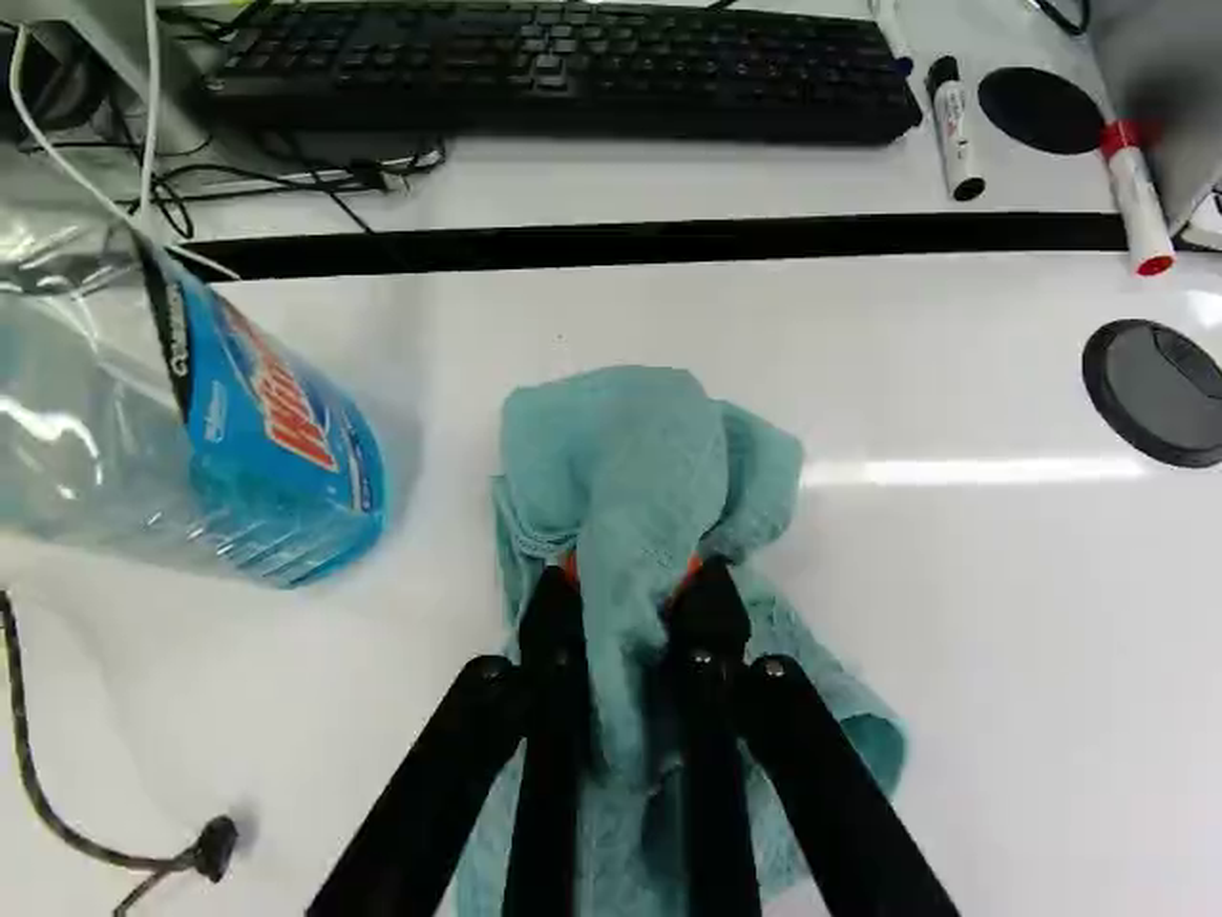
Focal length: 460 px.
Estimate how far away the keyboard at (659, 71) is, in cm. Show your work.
True size ≈ 42.2 cm
Edge pixels: (219, 61), (906, 77)
Size in the image = sqrt((906 - 219)^2 + (77 - 61)^2) = 687 px
Depth = focal length * true size / size in the image = 460 * 42.2 / 687 = 28.3 cm
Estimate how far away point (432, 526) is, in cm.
21.7
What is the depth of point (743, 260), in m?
0.27
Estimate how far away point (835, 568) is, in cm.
20.9
